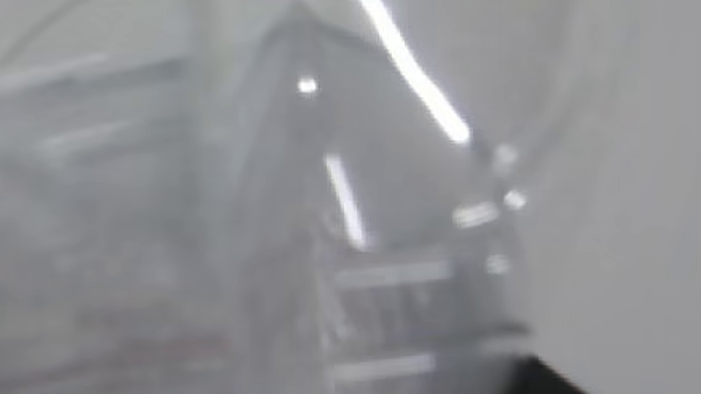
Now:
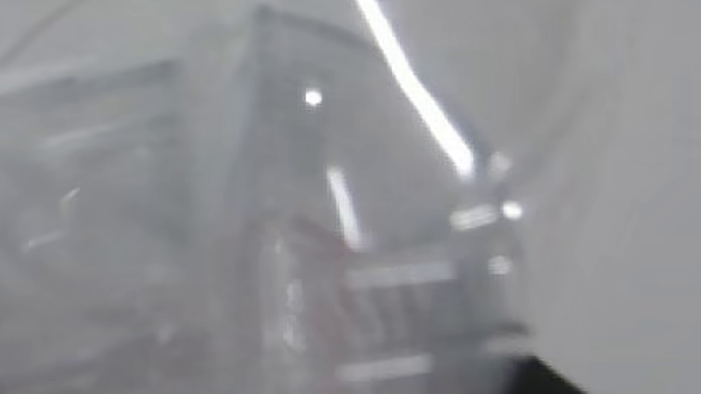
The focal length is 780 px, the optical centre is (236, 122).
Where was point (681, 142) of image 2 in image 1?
out of view
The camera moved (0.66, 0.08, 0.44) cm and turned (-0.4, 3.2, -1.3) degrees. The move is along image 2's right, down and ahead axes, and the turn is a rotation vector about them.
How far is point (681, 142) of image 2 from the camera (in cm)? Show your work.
In image 1: out of view, so can't triangulate
Estimated depth ≈ 30.2 cm
